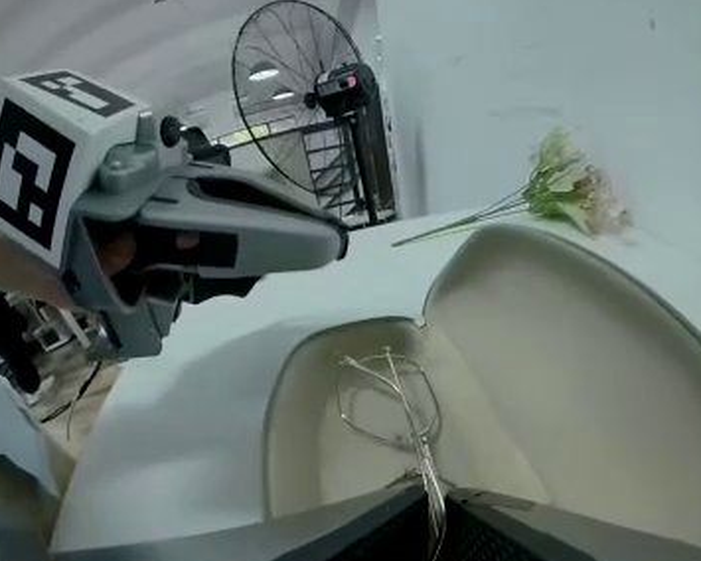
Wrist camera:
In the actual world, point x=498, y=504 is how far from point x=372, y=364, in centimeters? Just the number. 10.3
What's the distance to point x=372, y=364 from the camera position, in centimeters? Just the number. 16.2
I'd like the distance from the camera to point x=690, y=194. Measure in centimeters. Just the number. 18.5
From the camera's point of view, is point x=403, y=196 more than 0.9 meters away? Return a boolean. True
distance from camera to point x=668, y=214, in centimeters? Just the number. 21.6
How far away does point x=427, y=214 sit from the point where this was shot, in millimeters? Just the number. 1292
